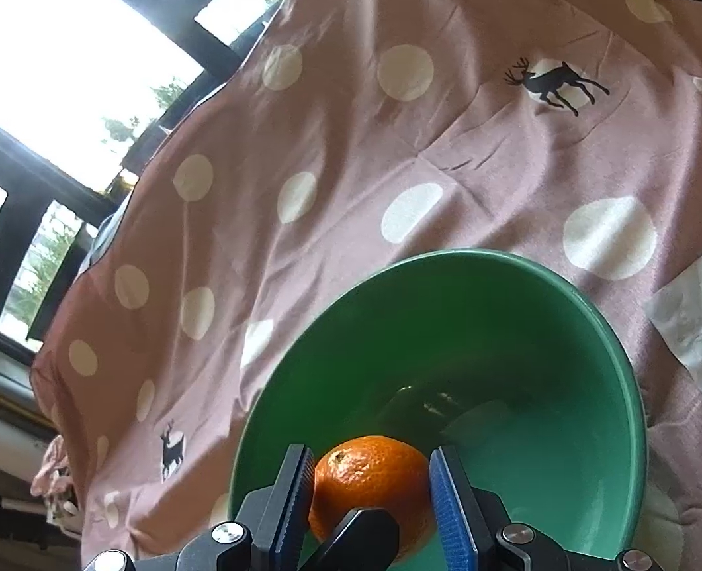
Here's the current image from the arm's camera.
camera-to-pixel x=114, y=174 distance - 1136 millimeters
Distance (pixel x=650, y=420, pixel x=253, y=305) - 403 millimeters
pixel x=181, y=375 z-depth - 501 millimeters
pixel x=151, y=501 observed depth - 359 millimeters
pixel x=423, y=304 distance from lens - 209 millimeters
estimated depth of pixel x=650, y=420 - 144 millimeters
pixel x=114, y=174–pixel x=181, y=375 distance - 970 millimeters
